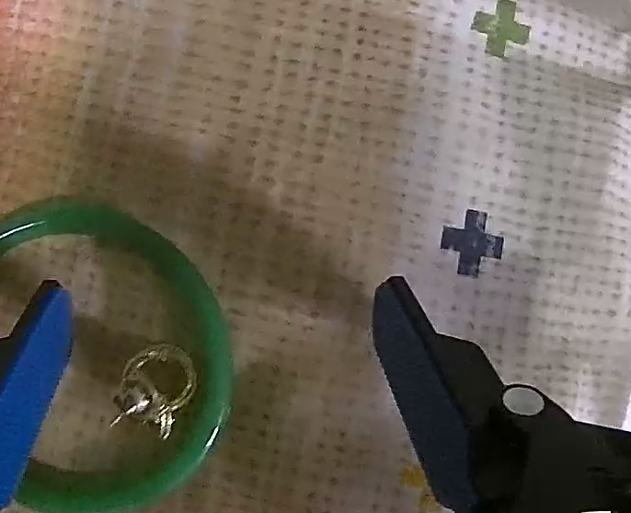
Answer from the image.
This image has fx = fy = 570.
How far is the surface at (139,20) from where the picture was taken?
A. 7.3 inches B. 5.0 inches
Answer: B
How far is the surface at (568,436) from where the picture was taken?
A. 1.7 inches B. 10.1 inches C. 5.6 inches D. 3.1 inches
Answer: D
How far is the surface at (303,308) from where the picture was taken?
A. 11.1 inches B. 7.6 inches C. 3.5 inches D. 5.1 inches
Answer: D
